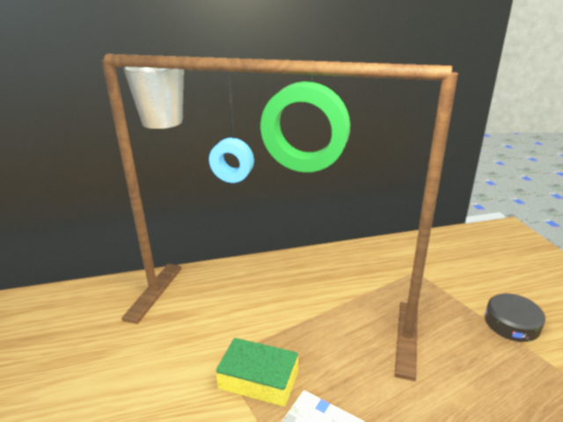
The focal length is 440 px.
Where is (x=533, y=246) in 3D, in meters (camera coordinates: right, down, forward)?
(0.532, 0.075, 0.932)

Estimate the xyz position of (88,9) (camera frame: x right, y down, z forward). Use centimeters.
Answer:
(-35.2, -36.8, 80.5)

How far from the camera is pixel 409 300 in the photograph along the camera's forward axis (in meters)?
0.659

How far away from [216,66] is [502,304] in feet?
1.906

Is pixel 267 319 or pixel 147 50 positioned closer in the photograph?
pixel 267 319

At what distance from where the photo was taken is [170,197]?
3.329 feet

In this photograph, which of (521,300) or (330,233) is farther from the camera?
(330,233)

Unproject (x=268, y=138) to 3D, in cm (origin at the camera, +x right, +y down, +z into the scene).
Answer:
(-1.7, -9.5, 57.8)

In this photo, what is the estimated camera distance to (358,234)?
3.899 feet

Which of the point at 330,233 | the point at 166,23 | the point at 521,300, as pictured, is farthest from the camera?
the point at 330,233

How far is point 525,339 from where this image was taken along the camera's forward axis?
0.689 meters

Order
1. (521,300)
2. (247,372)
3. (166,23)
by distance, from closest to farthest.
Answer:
(247,372) < (521,300) < (166,23)

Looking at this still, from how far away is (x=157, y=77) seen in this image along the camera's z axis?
0.610 metres

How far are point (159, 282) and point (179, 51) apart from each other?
45.3 centimetres

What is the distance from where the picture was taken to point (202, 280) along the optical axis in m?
0.852

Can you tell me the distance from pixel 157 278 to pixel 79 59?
1.449 ft

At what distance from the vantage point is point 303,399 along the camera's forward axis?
1.970 feet

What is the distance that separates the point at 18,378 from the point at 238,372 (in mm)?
335

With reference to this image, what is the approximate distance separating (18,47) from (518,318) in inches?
38.59

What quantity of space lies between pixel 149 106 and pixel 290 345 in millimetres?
421

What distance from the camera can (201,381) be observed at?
0.643 m

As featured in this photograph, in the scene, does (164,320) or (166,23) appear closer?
(164,320)

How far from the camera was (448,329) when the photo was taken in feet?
2.377
